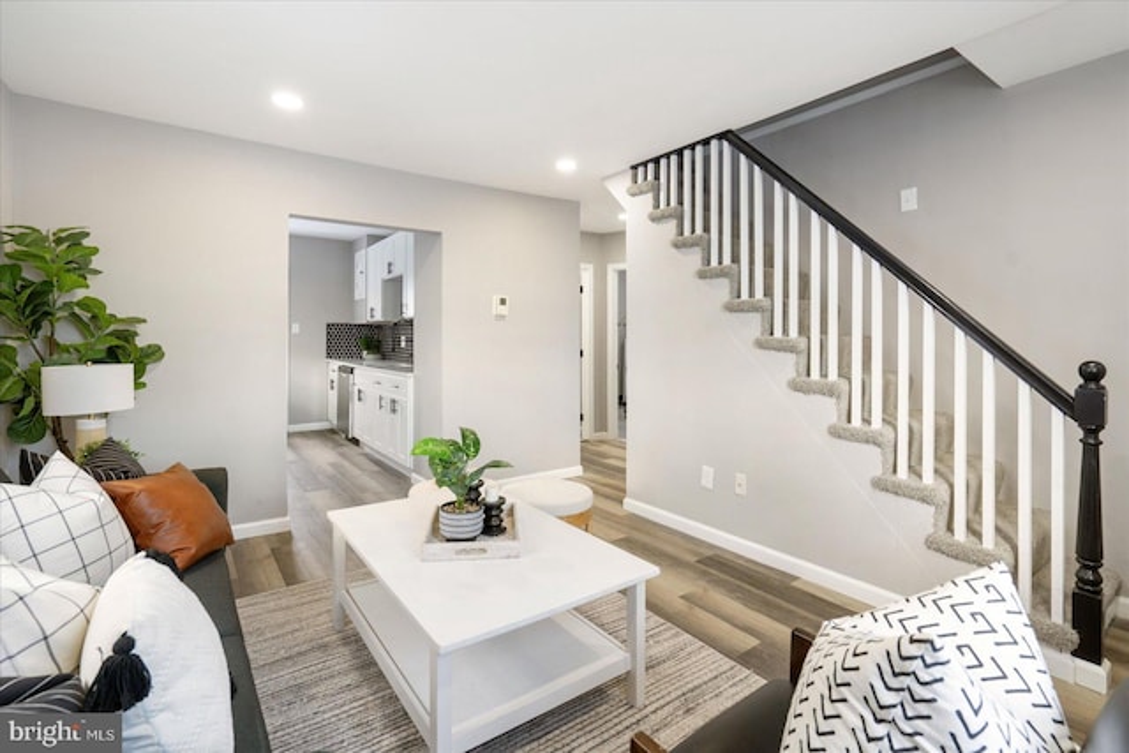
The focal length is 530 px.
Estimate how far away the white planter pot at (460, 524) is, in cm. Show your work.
Opposite edges: (437, 521), (483, 521)
Real span ≈ 15.7 cm
Span in pixels = 483 − 437 = 46 px
Distance from the camera = focal length × real span / span in pixels = 530 × 15.7 / 46 = 180.9 cm
